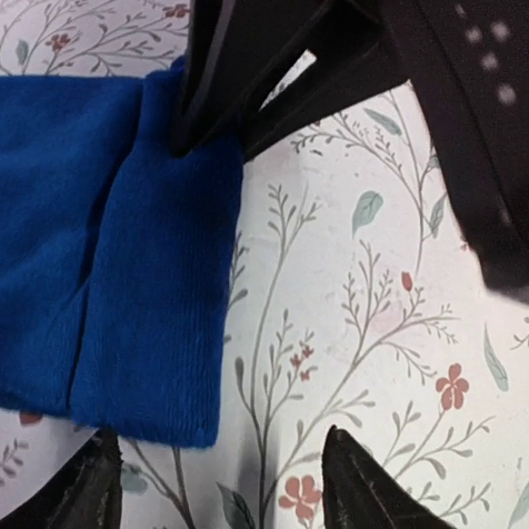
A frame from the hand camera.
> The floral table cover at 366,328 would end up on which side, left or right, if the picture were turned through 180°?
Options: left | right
left
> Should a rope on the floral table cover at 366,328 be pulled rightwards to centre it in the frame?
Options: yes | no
no
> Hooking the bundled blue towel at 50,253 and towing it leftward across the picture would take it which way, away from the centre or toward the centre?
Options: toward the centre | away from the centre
away from the centre
